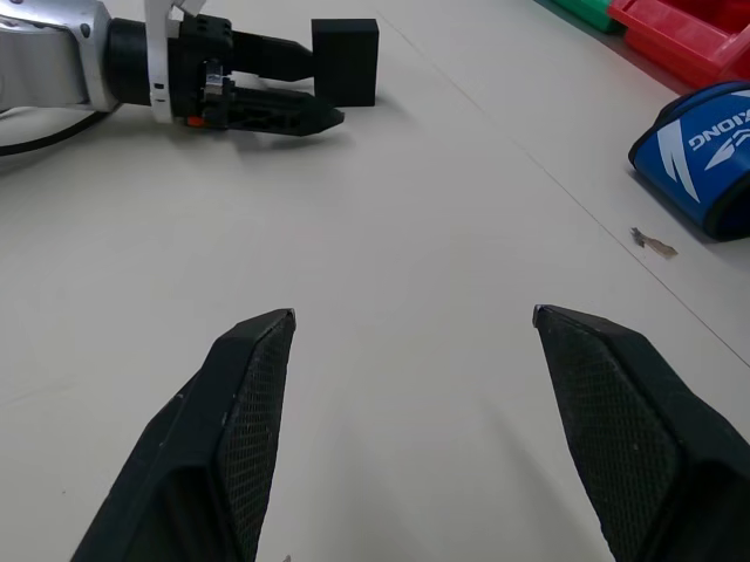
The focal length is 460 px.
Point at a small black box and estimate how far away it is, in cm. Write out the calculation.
Location: (345, 43)
Opposite edges: (314, 62), (376, 62)
Span in the image = 376 - 314 = 62 px
Actual span: about 4.2 cm
Distance = focal length * actual span / span in the image = 460 * 4.2 / 62 = 31.2 cm
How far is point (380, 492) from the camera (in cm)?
14.9
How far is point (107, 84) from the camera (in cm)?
26.6
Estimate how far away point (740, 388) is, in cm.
20.2
